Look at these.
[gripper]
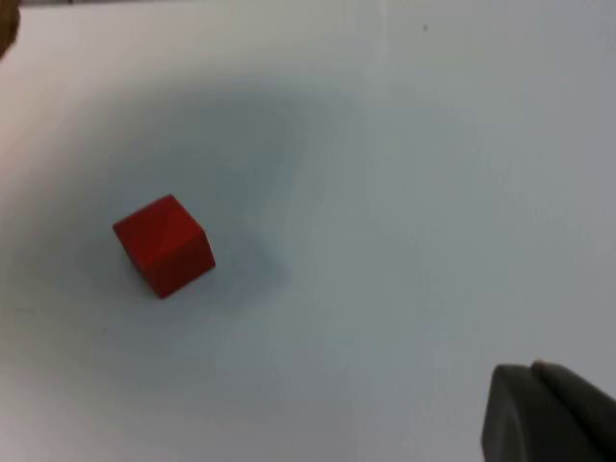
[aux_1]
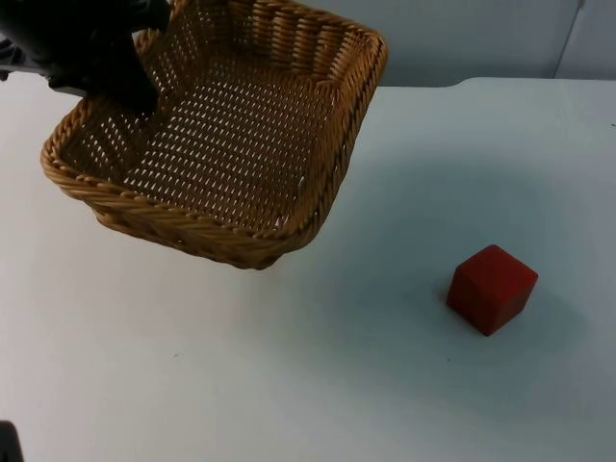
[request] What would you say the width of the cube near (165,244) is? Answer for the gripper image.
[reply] 5.5 centimeters
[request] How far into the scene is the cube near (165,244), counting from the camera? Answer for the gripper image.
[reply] 41.6 centimeters
